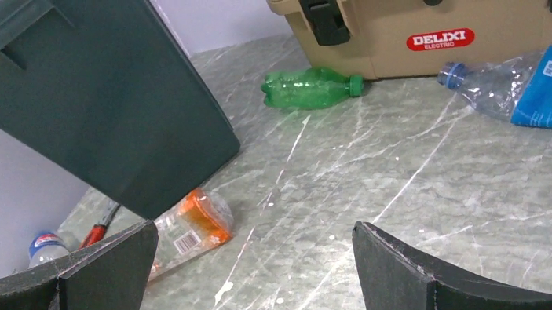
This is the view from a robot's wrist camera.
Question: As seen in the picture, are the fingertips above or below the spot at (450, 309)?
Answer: above

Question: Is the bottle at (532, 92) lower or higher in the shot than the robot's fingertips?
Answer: higher

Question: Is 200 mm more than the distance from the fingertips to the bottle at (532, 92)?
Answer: nope

